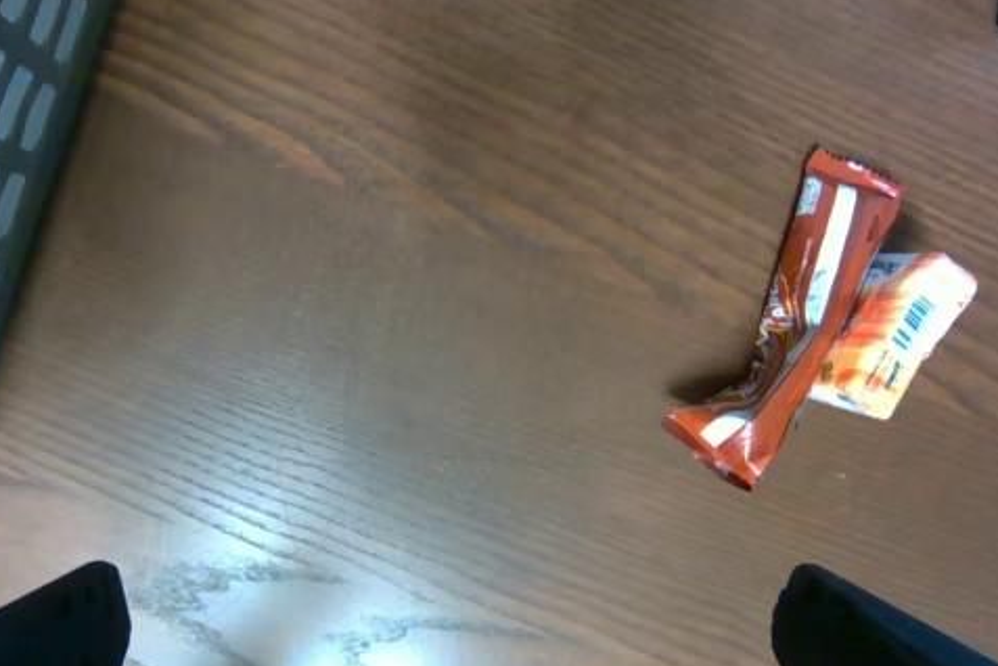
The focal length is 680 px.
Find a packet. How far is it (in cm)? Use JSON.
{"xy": [919, 287], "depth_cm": 29.6}
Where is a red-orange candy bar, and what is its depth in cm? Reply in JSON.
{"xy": [733, 430], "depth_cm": 31.2}
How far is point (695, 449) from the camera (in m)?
0.327
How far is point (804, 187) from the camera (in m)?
0.340
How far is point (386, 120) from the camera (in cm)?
32.3
